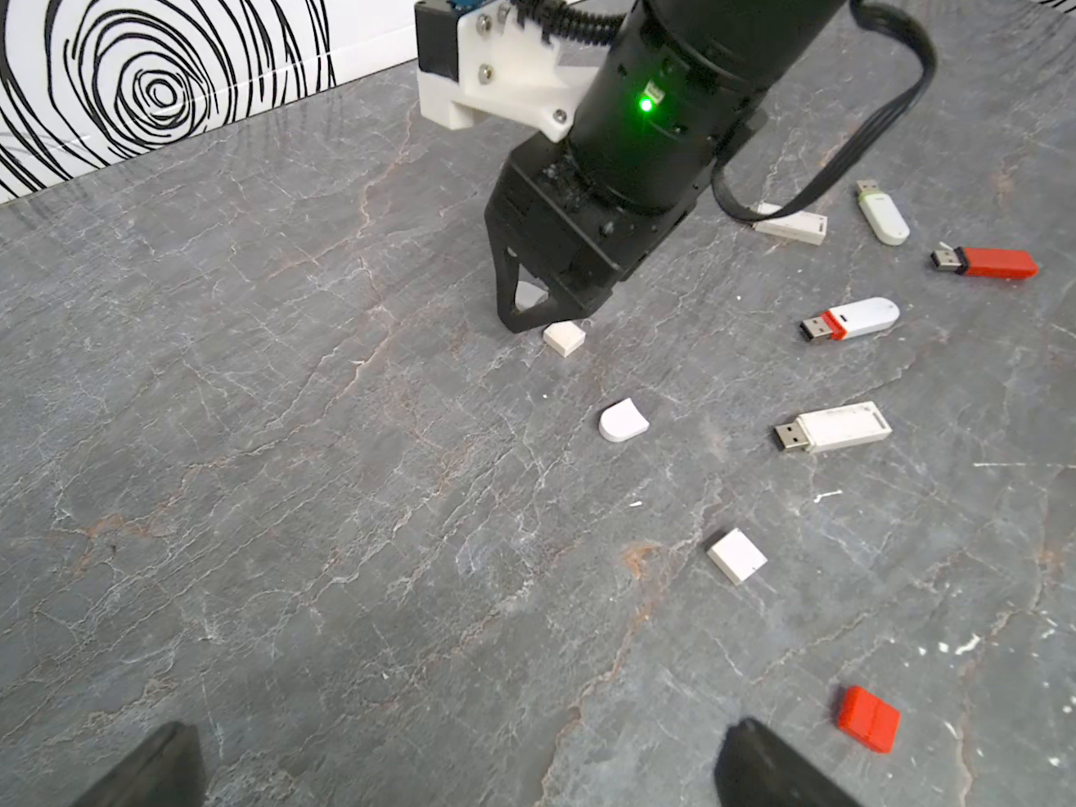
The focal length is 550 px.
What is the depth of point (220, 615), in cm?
24.5
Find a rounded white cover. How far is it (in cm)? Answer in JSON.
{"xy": [623, 419], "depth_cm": 28.2}
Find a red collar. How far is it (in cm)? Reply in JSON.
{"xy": [853, 320], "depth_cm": 30.9}
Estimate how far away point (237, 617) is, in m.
0.245
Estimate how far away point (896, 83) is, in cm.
44.1
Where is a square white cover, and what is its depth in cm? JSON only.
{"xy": [737, 556], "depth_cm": 24.4}
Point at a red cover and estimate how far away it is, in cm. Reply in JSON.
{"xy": [869, 718], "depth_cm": 21.1}
